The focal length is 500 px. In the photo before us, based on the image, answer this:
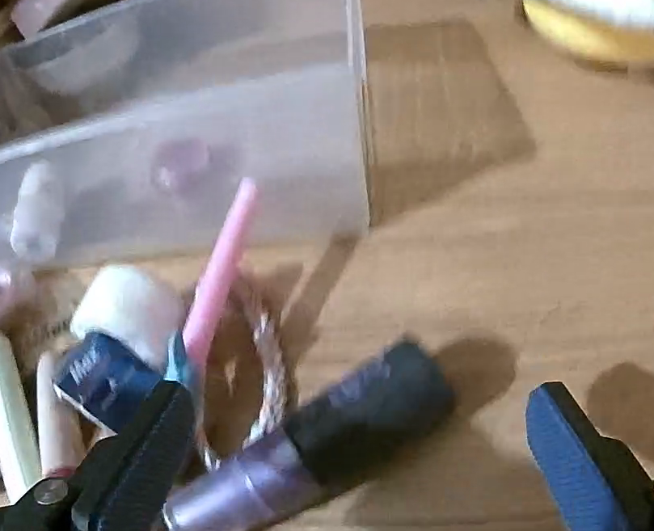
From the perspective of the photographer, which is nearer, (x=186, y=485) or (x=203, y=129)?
(x=186, y=485)

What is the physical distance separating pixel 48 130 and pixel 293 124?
266 millimetres

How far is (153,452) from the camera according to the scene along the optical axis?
0.087 m

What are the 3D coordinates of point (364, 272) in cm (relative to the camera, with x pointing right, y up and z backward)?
(1.4, -0.3, -18.9)

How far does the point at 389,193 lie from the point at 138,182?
105 mm

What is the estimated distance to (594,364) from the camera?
144 millimetres

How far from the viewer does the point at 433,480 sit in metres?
0.133

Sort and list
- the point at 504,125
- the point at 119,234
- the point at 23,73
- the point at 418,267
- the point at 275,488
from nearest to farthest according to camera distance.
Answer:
the point at 275,488
the point at 418,267
the point at 119,234
the point at 504,125
the point at 23,73

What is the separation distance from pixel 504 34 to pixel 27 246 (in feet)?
1.032

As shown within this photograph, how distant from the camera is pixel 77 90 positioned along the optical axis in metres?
0.311

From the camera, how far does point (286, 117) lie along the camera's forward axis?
0.157 m

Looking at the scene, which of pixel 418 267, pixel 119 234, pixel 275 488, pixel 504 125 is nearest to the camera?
pixel 275 488

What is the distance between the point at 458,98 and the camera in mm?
253

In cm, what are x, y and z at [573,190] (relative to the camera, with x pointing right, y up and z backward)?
(10.6, 3.3, -19.5)

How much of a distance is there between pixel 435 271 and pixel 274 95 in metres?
0.086

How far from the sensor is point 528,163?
211mm

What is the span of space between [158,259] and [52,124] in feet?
0.672

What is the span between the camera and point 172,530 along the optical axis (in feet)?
0.402

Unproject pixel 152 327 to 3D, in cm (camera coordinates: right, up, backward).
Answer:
(-5.6, -2.0, -15.3)

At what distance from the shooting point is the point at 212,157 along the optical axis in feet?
0.560

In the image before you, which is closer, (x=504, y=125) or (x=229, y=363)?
(x=229, y=363)

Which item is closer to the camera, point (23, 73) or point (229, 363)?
point (229, 363)

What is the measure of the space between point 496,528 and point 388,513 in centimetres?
3.1
